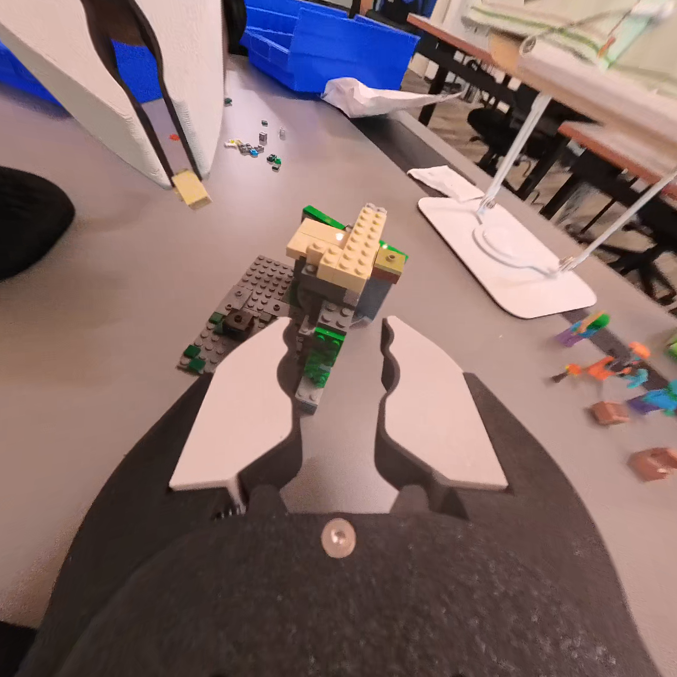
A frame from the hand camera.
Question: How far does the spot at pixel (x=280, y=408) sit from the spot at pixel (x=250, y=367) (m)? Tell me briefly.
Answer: approx 0.022 m

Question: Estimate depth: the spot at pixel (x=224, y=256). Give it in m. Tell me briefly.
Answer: Somewhere near 0.259 m.

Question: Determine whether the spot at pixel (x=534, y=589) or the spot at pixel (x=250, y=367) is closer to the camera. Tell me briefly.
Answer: The spot at pixel (x=534, y=589) is the nearer one.

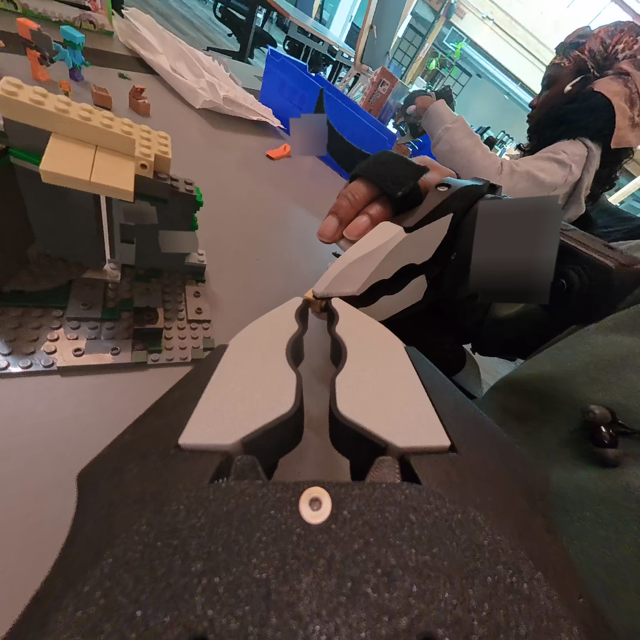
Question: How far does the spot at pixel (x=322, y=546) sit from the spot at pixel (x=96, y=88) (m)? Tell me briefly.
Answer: approx 0.453 m

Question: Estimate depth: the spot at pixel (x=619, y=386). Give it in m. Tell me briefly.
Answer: Somewhere near 0.177 m.

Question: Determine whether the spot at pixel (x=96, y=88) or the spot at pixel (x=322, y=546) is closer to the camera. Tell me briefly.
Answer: The spot at pixel (x=322, y=546) is the nearer one.

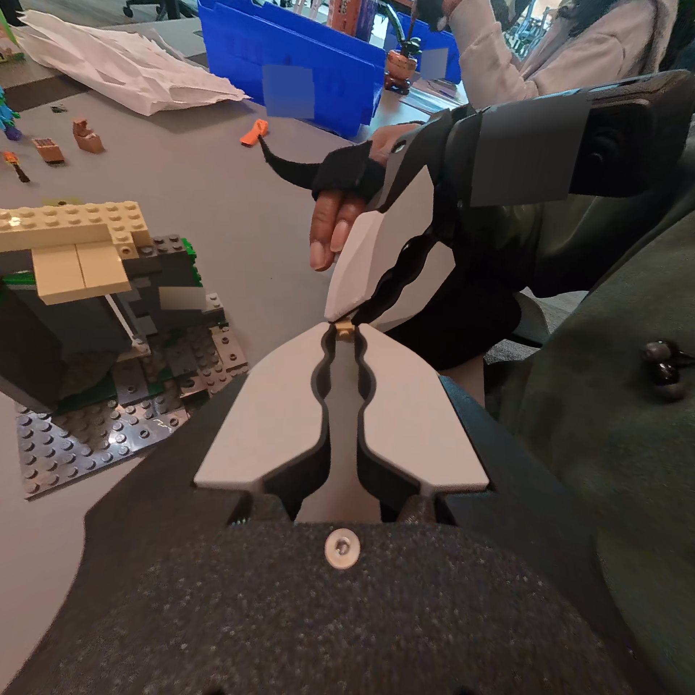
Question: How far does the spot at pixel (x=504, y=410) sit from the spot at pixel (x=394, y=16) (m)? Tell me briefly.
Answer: approx 1.021 m

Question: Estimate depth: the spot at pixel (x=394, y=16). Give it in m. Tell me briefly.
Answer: Somewhere near 0.742 m.

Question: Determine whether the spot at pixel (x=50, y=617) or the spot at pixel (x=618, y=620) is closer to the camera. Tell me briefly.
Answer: The spot at pixel (x=618, y=620) is the nearer one.

